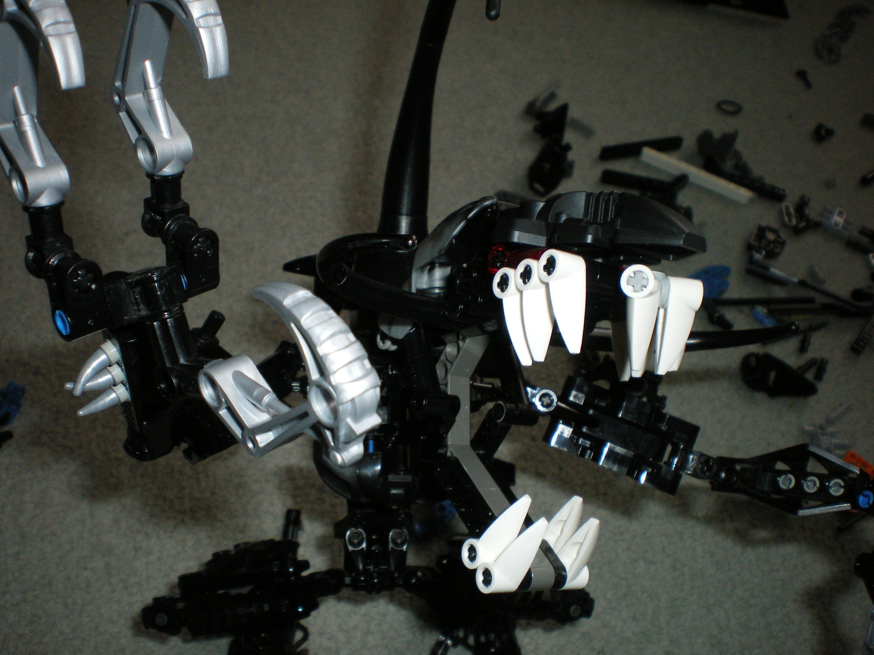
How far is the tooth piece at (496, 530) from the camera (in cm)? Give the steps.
Endpoints: (461, 556), (531, 501)
Actual span: about 2.2 cm
Span in pixels = sqrt((531 - 461)^2 + (556 - 501)^2) = 89 px
Focal length: about 910 px
Distance = focal length * actual span / span in pixels = 910 * 2.2 / 89 = 22.5 cm
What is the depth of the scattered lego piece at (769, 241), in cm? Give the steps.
Endpoints: (752, 235), (784, 248)
Actual span: about 2.2 cm
Span in pixels = sqrt((784 - 752)^2 + (248 - 235)^2) = 35 px
Distance = focal length * actual span / span in pixels = 910 * 2.2 / 35 = 57.2 cm
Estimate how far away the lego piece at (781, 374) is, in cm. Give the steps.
Endpoints: (742, 358), (814, 393)
Actual span: about 4.8 cm
Span in pixels = sqrt((814 - 742)^2 + (393 - 358)^2) = 80 px
Distance = focal length * actual span / span in pixels = 910 * 4.8 / 80 = 54.6 cm
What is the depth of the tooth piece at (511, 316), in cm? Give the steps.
Endpoints: (501, 267), (527, 366)
Actual span: about 2.4 cm
Span in pixels = sqrt((527 - 501)^2 + (366 - 267)^2) = 102 px
Distance = focal length * actual span / span in pixels = 910 * 2.4 / 102 = 21.4 cm
